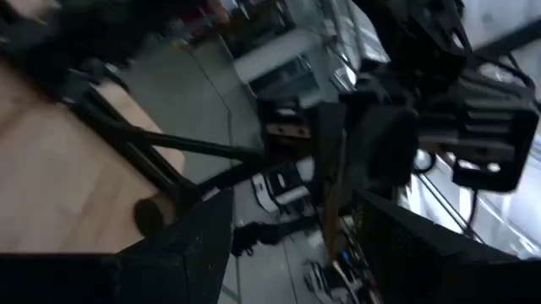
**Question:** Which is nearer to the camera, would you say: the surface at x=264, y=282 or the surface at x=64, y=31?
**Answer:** the surface at x=64, y=31

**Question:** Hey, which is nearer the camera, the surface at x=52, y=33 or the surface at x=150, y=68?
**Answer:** the surface at x=52, y=33

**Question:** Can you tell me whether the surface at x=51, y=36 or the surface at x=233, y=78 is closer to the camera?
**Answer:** the surface at x=51, y=36

